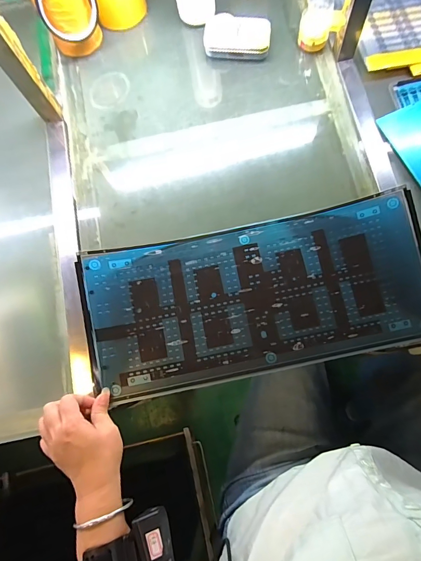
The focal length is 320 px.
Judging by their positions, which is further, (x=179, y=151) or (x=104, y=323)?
(x=179, y=151)

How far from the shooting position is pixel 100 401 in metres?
0.43

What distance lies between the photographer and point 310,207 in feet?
1.65

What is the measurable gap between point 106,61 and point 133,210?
0.30 metres

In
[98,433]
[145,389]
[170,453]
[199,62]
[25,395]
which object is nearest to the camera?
[98,433]

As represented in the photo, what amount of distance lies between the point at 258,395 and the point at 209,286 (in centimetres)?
21.5

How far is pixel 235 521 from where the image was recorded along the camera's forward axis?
0.43 m

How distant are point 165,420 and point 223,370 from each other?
874 mm

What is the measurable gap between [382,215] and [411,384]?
394 mm

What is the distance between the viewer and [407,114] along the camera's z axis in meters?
0.52

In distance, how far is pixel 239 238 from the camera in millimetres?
490

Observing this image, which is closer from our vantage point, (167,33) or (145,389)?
(145,389)

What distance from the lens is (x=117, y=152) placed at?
559mm

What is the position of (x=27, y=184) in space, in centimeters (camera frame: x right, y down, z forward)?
(-28.8, -15.0, 55.1)

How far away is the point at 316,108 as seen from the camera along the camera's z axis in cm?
54.1

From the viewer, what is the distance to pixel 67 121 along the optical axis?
0.58 m

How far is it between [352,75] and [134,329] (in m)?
0.55

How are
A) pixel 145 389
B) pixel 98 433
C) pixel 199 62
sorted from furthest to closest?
pixel 199 62 → pixel 145 389 → pixel 98 433

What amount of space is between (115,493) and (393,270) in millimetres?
464

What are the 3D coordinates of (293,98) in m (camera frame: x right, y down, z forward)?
(0.143, -0.301, 0.550)

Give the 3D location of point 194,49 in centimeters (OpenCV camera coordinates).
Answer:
(-2.4, -39.7, 59.1)

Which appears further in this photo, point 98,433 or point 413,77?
point 413,77

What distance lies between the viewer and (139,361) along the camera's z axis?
456mm
